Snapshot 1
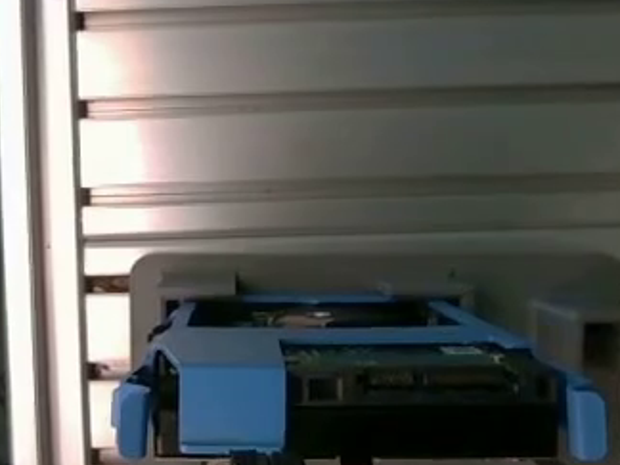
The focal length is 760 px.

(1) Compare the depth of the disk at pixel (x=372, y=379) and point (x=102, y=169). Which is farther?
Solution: point (x=102, y=169)
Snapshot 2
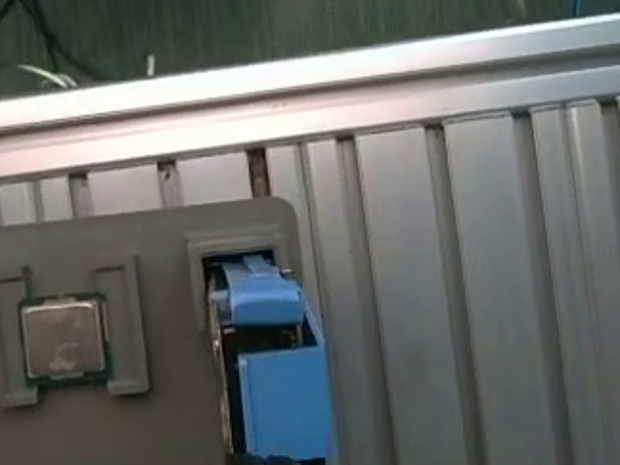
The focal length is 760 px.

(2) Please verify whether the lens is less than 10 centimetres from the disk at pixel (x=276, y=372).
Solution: no
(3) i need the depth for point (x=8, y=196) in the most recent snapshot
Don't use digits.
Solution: thirty-two centimetres
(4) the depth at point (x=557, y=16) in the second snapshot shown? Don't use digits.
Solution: one hundred nineteen centimetres
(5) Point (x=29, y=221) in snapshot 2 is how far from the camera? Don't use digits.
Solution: thirty-two centimetres
